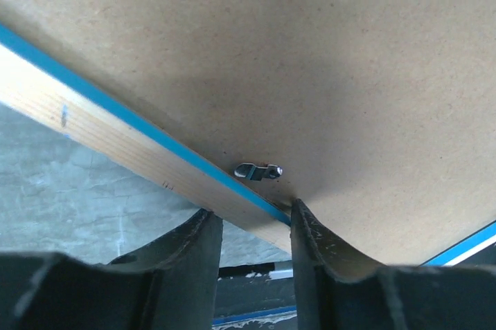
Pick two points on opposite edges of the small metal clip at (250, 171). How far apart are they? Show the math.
Physical span ≈ 2.2 cm
Edge pixels: (234, 170), (281, 173)
Span in pixels = √((281 − 234)² + (173 − 170)²) = 47 px
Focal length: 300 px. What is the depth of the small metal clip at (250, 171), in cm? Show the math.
Depth = focal length × physical span / span in pixels = 300 × 2.2 / 47 = 14.0 cm
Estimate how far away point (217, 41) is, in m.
0.10
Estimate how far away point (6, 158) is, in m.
0.10
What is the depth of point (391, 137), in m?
0.14
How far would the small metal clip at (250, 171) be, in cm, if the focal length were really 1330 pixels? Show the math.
Depth = focal length × physical span / span in pixels = 1330 × 2.2 / 47 = 62.3 cm
